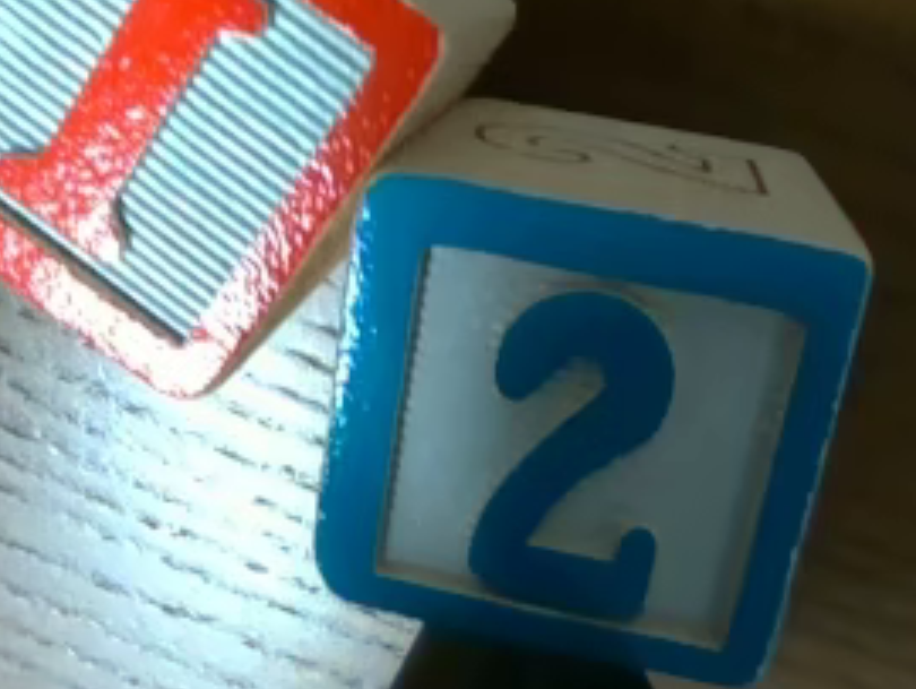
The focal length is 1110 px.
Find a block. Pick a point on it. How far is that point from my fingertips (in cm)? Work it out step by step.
Where the fingertips would meet: pixel (499, 633), depth ≈ 9.5 cm
Block: pixel (615, 280), depth ≈ 6.3 cm
Forward = object depth − fingertip depth = 6.3 − 9.5 = -3.2 cm
Right of the fingertips ≈ 0.7 cm
Down from the fingertips ≈ -3.2 cm
Straight-line distance = √(forward² + right² + down²) = √((-3.2)² + 0.7² + (-3.2)²) = 4.6 cm
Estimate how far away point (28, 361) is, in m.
0.105
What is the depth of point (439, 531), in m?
0.068
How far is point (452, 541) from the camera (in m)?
0.068
